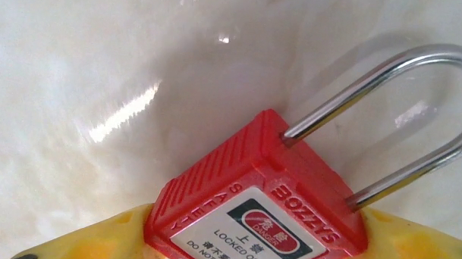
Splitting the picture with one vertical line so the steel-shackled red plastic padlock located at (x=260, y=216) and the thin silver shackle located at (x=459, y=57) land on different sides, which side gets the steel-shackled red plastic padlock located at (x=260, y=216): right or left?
Left.
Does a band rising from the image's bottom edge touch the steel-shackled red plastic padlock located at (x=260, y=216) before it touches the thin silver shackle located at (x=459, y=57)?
Yes.
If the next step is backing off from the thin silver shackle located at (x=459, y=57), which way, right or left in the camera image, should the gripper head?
Left.
